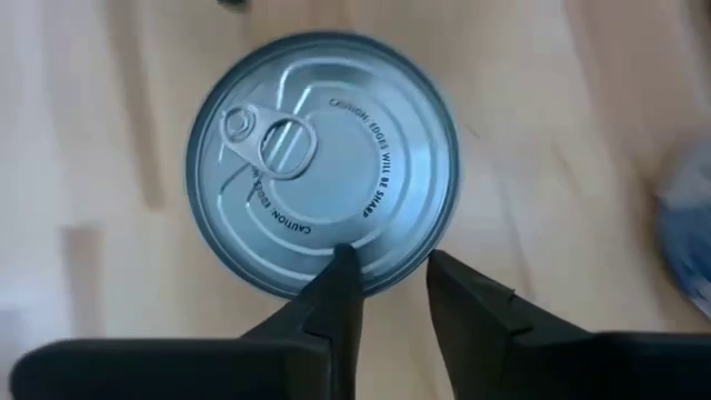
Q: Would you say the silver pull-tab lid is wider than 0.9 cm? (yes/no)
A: yes
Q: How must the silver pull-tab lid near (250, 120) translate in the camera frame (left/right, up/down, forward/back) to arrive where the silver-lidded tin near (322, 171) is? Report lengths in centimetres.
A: 2 to the right, then 2 down, then 0 forward
